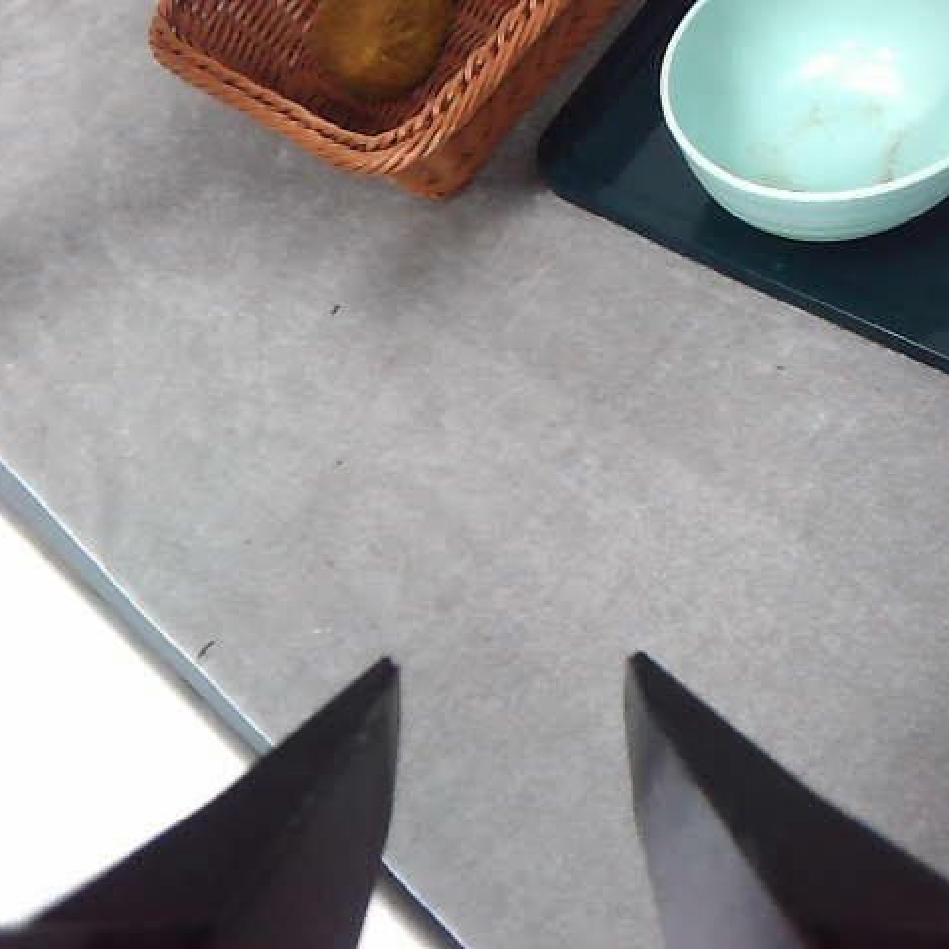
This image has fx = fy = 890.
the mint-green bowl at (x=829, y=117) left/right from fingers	right by 12.8 cm
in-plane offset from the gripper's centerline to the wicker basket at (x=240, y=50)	left by 13.5 cm, then up by 10.7 cm
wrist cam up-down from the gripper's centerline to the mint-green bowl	up by 7.5 cm
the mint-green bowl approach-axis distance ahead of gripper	27.9 cm
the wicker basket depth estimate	45.1 cm
